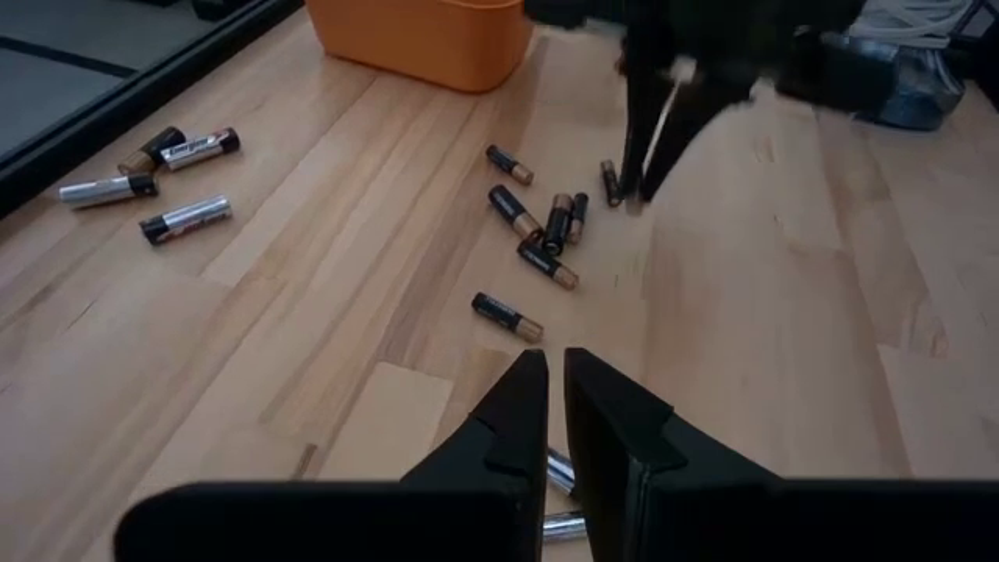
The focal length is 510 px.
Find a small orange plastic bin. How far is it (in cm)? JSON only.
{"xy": [448, 41], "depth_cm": 39.9}
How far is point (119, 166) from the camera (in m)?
0.329
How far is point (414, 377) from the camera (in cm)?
26.1
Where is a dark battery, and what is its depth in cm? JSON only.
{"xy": [487, 305], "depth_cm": 28.6}
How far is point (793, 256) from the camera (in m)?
0.344
